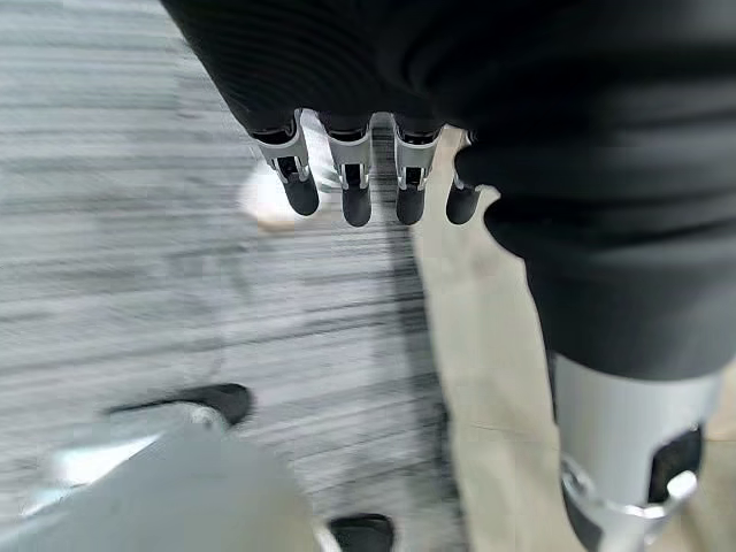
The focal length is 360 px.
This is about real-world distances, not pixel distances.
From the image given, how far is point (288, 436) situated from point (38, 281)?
407mm

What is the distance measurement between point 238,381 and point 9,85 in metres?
0.568

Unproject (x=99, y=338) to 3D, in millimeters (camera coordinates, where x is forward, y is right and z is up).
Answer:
(500, -383, -58)

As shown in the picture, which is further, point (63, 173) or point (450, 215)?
point (63, 173)

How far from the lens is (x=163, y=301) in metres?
0.529

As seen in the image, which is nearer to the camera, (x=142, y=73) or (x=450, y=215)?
(x=450, y=215)

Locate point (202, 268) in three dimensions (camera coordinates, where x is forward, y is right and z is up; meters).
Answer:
(0.552, -0.265, 0.043)

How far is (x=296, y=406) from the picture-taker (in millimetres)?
545

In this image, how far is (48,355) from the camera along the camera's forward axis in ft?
1.581

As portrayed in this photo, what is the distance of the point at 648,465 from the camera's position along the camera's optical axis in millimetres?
63

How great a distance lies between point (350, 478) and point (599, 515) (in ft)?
1.749

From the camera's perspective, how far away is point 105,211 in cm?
53.4

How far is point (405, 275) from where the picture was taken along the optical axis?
2.106 feet

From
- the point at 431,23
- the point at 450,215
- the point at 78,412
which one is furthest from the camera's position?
the point at 78,412

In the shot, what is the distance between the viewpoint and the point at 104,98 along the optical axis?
567mm

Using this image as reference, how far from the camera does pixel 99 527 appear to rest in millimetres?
181

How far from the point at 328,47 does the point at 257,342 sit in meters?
0.527

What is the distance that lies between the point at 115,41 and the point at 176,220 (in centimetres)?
32.9

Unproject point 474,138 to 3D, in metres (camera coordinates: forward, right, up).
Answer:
(0.063, 0.017, 0.028)

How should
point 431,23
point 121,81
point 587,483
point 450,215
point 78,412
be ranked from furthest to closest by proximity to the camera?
point 121,81 → point 78,412 → point 450,215 → point 587,483 → point 431,23

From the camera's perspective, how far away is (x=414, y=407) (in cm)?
59.2

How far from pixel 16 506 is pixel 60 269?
30.5 centimetres

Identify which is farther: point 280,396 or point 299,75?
point 280,396
